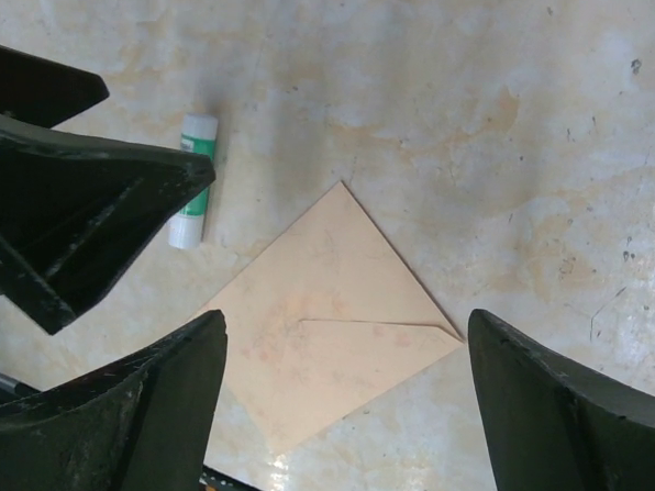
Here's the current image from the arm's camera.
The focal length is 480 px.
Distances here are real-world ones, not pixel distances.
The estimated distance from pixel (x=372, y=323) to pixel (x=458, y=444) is 8.6 cm.
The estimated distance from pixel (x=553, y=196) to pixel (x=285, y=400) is 20.6 cm.
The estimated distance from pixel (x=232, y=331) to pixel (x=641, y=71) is 26.9 cm.
